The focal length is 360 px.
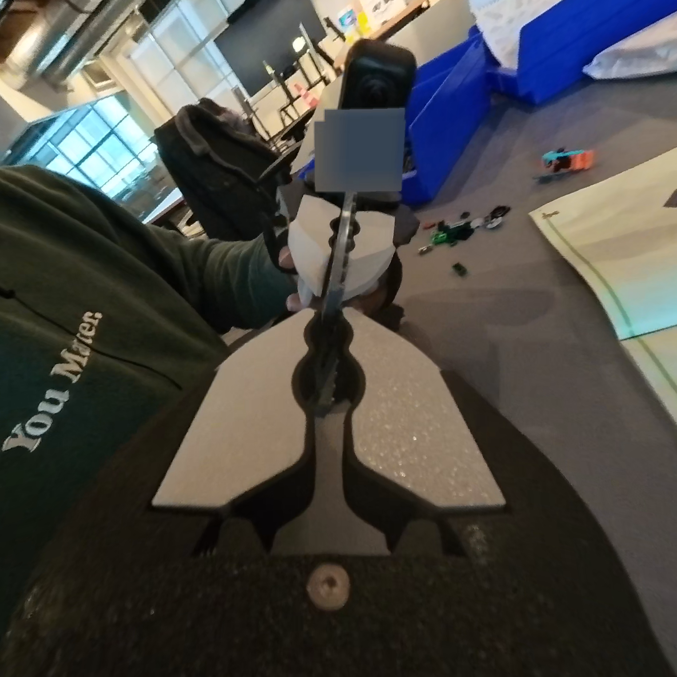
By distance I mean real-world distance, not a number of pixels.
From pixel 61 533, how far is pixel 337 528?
0.221 metres

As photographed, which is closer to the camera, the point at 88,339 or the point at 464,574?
the point at 464,574

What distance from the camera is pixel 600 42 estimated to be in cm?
46.8

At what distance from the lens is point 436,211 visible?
47.1 centimetres

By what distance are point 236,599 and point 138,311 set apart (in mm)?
314

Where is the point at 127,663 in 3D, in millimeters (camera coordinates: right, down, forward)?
(-25, 39, 42)

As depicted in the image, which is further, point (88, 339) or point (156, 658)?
point (88, 339)

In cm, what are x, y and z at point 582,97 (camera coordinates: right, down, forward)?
(31.0, -31.0, 46.4)

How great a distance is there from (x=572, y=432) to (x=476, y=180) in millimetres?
371

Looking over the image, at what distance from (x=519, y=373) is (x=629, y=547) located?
0.370ft

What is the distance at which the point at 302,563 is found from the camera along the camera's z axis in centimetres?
5.2

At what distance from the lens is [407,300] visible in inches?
14.97

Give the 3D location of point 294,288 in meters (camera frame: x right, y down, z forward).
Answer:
(-0.047, -0.053, 0.368)

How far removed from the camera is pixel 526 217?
14.41 inches

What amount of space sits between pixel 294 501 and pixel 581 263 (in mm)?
286

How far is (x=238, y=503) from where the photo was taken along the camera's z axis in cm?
6.4

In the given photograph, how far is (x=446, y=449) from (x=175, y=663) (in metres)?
0.055

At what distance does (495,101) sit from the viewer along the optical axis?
0.609 meters

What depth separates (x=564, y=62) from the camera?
479 millimetres

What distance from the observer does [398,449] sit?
75 mm
